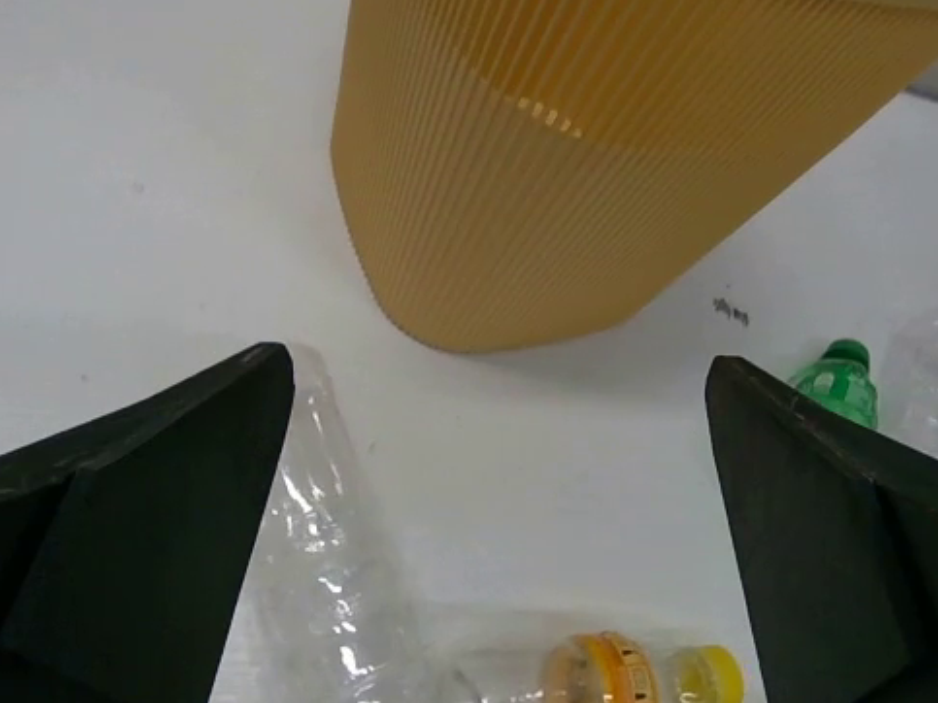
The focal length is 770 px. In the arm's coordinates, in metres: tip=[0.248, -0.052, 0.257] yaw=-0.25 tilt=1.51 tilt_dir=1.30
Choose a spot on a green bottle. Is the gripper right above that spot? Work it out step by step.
Green bottle: pixel (834, 381)
Spot straight below the gripper: (304, 618)
Error right in the image ≈ 0.286 m
Error up in the image ≈ 0.152 m
Image right, in the arm's axes = (cos(yaw), sin(yaw)) = (cos(-0.25), sin(-0.25)) = (0.969, -0.247)
Image up, in the arm's axes = (-sin(yaw), cos(yaw)) = (0.247, 0.969)
Move = error right × image right + error up × image up = 0.286 × (0.969, -0.247) + 0.152 × (0.247, 0.969) = (0.315, 0.077) m
New position = tip + move = (0.248, -0.052) + (0.315, 0.077) = (0.563, 0.025) m
Length of the move = √(0.315² + 0.077²) = 0.324 m
Lined up (within 0.02 m)? 0.324 ≥ 0.02, so no
